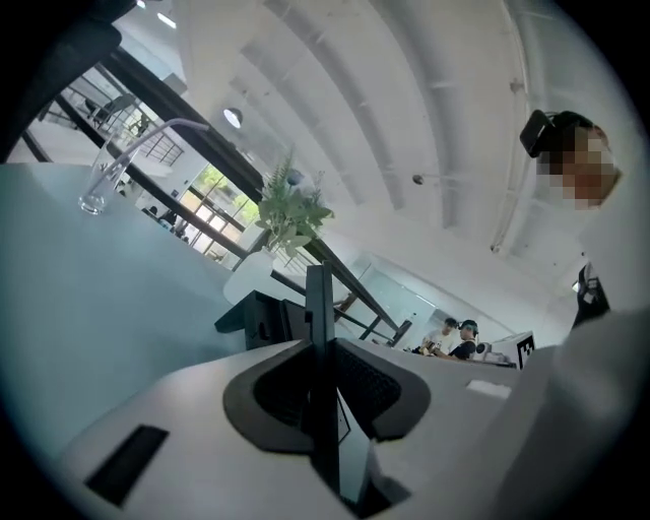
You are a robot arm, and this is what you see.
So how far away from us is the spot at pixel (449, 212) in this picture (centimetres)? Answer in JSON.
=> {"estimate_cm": 260.5}
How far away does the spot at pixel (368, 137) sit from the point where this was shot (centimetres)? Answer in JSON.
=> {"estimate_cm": 253.6}
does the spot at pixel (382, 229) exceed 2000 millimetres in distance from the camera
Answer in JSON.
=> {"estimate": true}
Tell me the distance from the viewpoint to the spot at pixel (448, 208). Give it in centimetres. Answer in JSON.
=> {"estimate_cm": 253.1}
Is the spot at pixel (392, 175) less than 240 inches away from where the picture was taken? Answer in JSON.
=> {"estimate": true}
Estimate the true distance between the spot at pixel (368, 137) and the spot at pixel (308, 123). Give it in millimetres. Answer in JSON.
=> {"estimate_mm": 1644}
